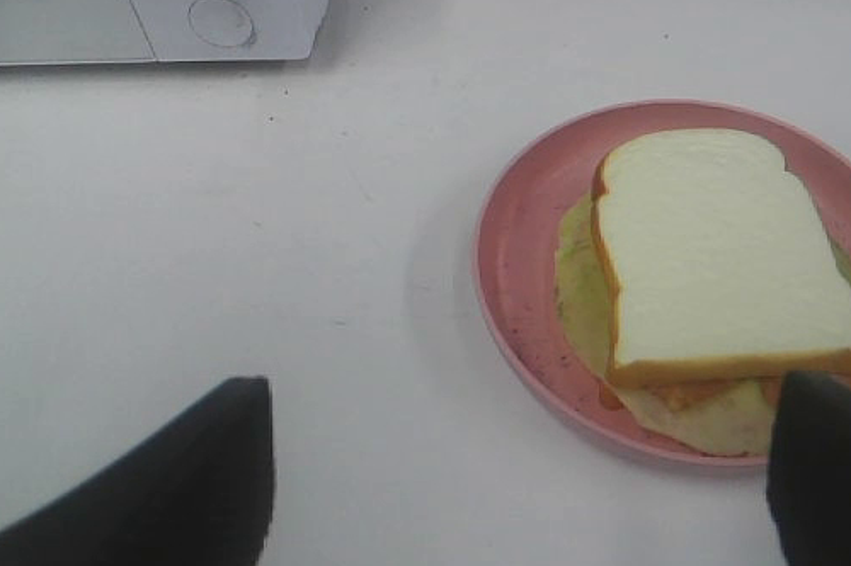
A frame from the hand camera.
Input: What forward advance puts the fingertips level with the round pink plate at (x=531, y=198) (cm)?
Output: approximately 32.3 cm
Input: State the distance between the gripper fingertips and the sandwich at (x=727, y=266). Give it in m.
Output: approximately 0.269 m
